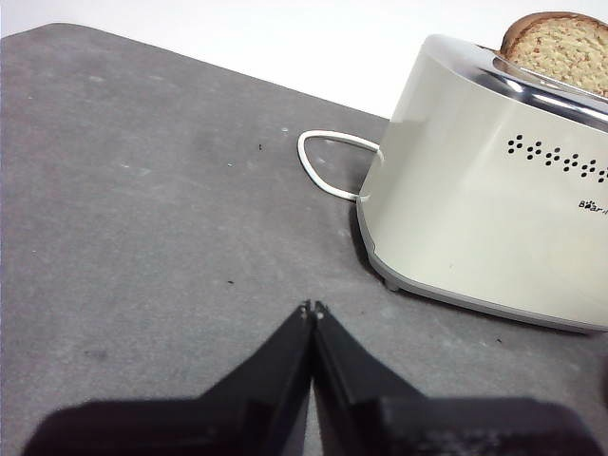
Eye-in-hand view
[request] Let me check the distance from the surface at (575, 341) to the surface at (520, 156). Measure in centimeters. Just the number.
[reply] 20.4
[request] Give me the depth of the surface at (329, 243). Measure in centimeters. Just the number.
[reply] 39.2
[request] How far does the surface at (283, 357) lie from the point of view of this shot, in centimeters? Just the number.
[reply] 9.4
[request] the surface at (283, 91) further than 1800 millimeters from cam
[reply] no
